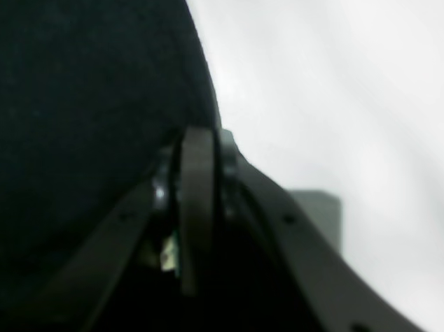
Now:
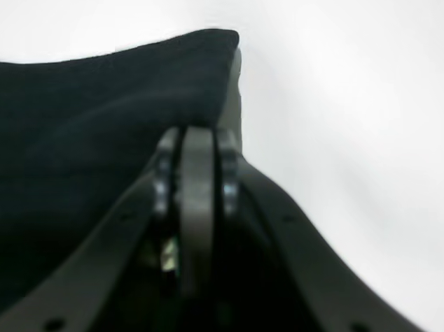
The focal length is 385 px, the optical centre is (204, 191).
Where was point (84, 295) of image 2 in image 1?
on the gripper
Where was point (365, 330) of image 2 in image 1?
on the gripper
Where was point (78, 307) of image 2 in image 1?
on the gripper
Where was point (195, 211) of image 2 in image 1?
moved
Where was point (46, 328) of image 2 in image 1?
on the gripper
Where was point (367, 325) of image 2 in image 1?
on the gripper
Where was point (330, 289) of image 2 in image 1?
on the gripper
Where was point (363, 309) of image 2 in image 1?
on the gripper
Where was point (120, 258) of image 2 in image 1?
on the gripper
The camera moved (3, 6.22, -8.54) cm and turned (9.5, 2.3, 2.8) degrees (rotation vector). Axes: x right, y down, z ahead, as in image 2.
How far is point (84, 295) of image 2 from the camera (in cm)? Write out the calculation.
Same point in image 1: it moves with the camera, so can't triangulate
Depth by eye ≈ 6.4 cm
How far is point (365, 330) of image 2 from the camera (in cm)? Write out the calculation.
Same point in image 1: it moves with the camera, so can't triangulate
Depth by eye ≈ 5.8 cm
